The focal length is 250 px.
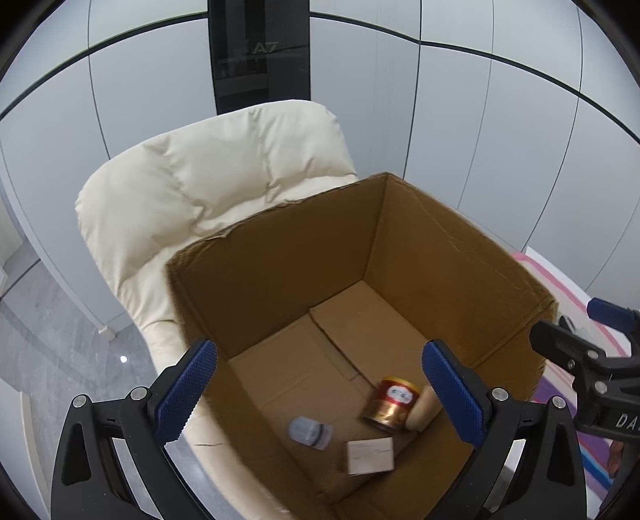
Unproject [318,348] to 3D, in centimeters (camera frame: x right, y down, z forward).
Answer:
(-0.2, 13.4, 35.9)

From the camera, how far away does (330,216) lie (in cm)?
29.4

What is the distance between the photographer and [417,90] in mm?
1110

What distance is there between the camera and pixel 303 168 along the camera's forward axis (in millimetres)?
444

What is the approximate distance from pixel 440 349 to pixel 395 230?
0.900 ft

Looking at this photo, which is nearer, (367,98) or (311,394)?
(311,394)

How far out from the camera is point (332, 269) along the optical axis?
370 mm

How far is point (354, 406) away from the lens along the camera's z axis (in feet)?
0.97

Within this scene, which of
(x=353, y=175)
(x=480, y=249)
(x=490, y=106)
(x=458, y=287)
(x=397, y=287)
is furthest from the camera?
(x=490, y=106)

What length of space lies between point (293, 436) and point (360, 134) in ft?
3.98

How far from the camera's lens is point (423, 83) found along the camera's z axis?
3.458 ft

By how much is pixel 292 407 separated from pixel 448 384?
27.9cm

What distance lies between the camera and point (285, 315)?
36.0 cm

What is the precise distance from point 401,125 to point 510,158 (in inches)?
25.26

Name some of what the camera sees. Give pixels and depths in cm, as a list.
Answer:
- white card (371, 455): 20.6 cm
- pale capped bottle (310, 430): 25.7 cm
- cream armchair (208, 167): 35.3 cm
- cardboard box (461, 256): 27.1 cm
- red-gold tin (392, 403): 24.9 cm

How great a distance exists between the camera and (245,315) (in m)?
0.30

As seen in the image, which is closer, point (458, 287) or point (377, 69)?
point (458, 287)

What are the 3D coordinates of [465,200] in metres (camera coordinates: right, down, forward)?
(0.844, -0.353, 1.229)
